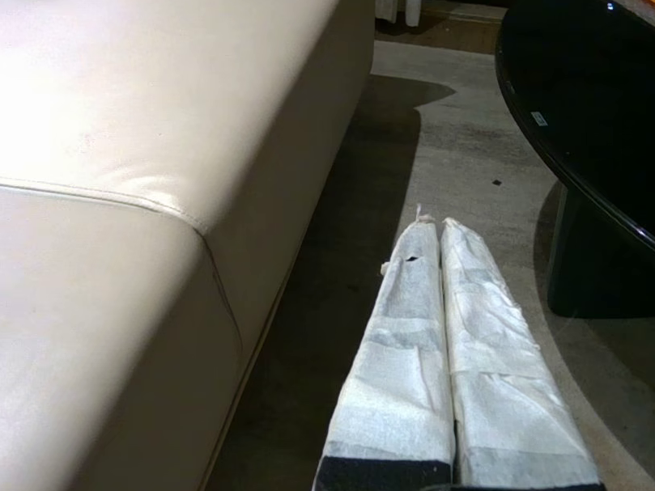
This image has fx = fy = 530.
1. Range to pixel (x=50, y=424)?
About 33.9 cm.
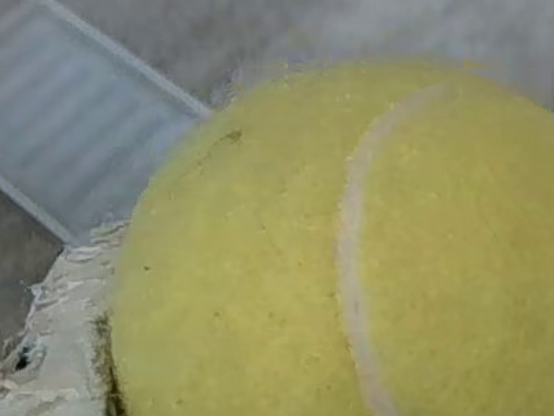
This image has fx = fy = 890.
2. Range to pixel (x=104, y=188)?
About 82.1 cm.
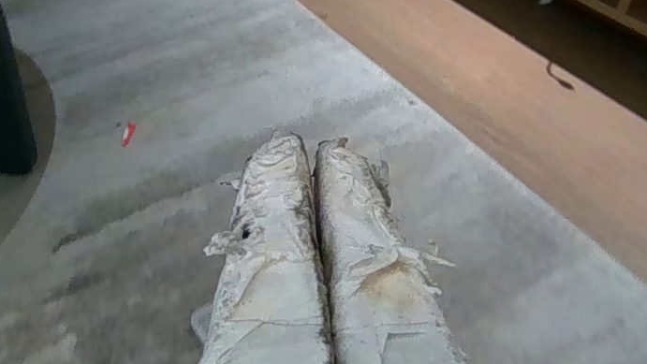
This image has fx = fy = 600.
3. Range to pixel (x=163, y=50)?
About 129.0 cm.
